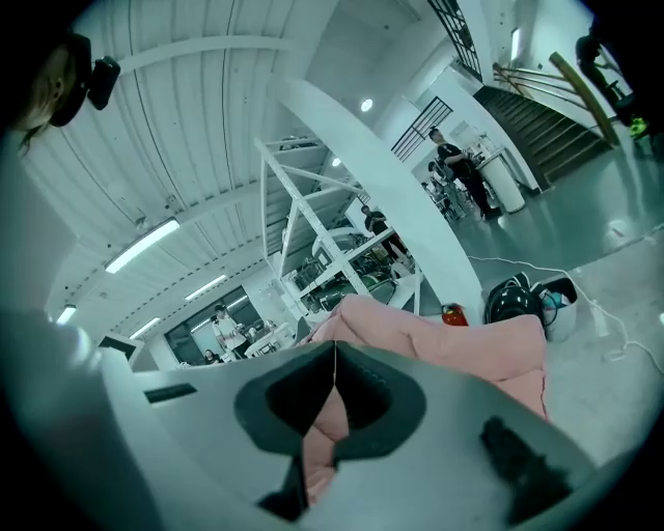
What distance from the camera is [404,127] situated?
4.180m

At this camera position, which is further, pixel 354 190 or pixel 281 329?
pixel 281 329

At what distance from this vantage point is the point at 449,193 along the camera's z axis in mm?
3539

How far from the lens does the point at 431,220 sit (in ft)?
2.798

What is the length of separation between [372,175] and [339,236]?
46.1cm

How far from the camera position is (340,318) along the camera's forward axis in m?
0.646

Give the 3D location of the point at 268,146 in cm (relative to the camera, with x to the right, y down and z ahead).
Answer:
(-44.9, -78.4, 85.0)

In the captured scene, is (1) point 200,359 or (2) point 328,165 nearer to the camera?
(2) point 328,165

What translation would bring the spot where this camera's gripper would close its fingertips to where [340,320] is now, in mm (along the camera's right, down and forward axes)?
(28, 183, 529)

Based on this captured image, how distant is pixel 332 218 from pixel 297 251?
557 mm

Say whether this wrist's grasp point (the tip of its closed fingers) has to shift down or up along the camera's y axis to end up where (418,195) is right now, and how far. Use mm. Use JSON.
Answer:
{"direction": "up", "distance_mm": 483}

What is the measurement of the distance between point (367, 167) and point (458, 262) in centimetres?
83.6

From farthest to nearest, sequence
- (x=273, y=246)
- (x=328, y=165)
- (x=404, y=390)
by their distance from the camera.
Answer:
(x=273, y=246) > (x=328, y=165) > (x=404, y=390)

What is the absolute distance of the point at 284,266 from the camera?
6.236 feet

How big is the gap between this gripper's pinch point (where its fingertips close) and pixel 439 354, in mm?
513

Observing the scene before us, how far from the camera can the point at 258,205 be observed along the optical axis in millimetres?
2868

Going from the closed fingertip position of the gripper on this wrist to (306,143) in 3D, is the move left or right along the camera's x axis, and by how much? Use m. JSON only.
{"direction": "left", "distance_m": 0.218}

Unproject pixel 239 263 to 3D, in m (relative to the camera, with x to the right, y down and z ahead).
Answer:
(-2.640, -0.021, 3.892)

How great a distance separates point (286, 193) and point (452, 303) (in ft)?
5.203

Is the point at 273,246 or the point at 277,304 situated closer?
the point at 273,246

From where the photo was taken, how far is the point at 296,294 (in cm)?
216.9

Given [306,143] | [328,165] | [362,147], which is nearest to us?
[362,147]

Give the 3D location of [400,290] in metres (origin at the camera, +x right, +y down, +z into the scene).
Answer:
(0.486, 0.196, 1.113)

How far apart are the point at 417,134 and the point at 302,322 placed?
6.561 metres

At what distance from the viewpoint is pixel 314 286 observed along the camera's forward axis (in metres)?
1.254

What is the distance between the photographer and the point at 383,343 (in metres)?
0.545

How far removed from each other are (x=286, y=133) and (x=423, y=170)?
519.4 centimetres
